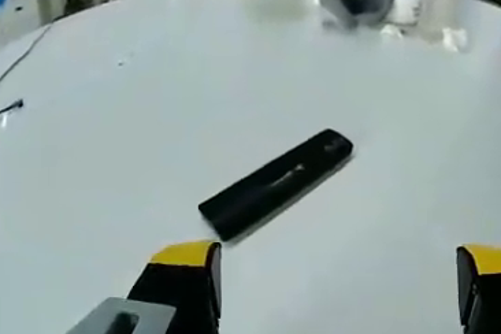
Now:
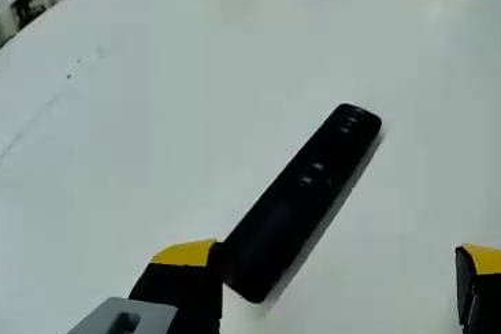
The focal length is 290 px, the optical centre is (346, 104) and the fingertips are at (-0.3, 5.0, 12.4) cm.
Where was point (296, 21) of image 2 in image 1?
[314, 65]
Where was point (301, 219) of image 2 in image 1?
[271, 199]
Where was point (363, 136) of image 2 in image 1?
[337, 154]
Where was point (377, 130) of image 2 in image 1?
[348, 152]
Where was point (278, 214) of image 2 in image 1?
[255, 192]
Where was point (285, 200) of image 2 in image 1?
[265, 183]
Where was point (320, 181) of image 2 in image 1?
[295, 176]
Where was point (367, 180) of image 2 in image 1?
[330, 185]
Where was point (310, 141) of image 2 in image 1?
[296, 148]
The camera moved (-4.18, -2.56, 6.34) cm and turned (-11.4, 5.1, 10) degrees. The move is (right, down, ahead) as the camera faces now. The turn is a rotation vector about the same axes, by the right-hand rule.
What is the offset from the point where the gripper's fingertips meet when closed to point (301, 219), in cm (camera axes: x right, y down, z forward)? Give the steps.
In image 1: (271, 199)
Lens distortion: small
Corrected for the turn = (271, 199) rotated by (11.4, -5.1, -10) degrees = (260, 153)
Disparity in y = 153 - 219 = -66 px
Pixels from centre = 153 - 104 = 49 px
Depth = (focal length × move down - pixels from centre × move ahead) / disparity = (290 × (-2.56) - 49 × 6.34) / (-66) = (-742.4 - 310.66) / (-66) = -1053.06 / (-66) = 16.0 cm
Right of the camera ≈ -2.6 cm
Down from the camera ≈ 6.7 cm
Offset = (right, down, depth) - fingertips = (-2.6, 6.7, 16.0) - (-0.3, 5.0, 12.4) = (-2.3, 1.7, 3.6) cm
Between the fingers? no
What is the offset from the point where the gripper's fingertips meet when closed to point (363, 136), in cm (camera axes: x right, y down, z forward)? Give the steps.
In image 1: (337, 154)
Lens distortion: small
Corrected for the turn = (337, 154) rotated by (11.4, -5.1, -10) degrees = (315, 99)
Disparity in x = 315 - 363 = -48 px
Pixels from centre = 315 - 346 = -31 px
Depth = (focal length × move right - pixels from centre × move ahead) / disparity = (290 × (-4.18) - (-31) × 6.34) / (-48) = (-1212.2 - (-196.54)) / (-48) = -1015.66 / (-48) = 21.2 cm
Right of the camera = (x - centre x) × depth / focal length = (363 - 346) × 21.2 / 290 = 1.2 cm
Down from the camera = (y - centre y) × depth / focal length = (136 - 104) × 21.2 / 290 = 2.3 cm
Offset = (right, down, depth) - fingertips = (1.2, 2.3, 21.2) - (-0.3, 5.0, 12.4) = (1.5, -2.7, 8.8) cm
Between the fingers? no
